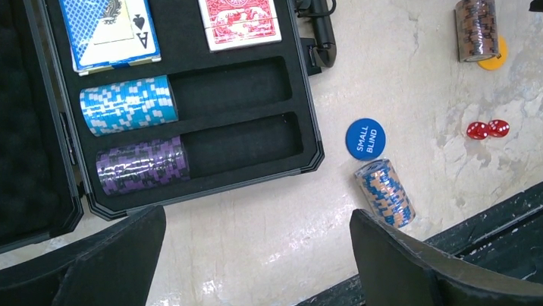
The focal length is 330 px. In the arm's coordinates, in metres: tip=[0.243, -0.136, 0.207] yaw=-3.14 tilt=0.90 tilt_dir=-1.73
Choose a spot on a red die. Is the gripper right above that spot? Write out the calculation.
Red die: at (500, 127)
Spot straight below the gripper: (230, 193)
Error right in the image ≈ 0.332 m
Error up in the image ≈ 0.077 m
Image right, in the arm's axes = (cos(yaw), sin(yaw)) = (cos(-3.14), sin(-3.14)) = (-1.000, -0.002)
Image up, in the arm's axes = (-sin(yaw), cos(yaw)) = (0.002, -1.000)
Move = error right * image right + error up * image up = 0.332 * (-1.000, -0.002) + 0.077 * (0.002, -1.000) = (-0.332, -0.078) m
New position = tip + move = (0.243, -0.136) + (-0.332, -0.078) = (-0.089, -0.214) m
Distance to move = sqrt((-0.332)^2 + (-0.078)^2) = 0.341 m
Lined up (within 0.02 m)? 0.341 >= 0.02, so no
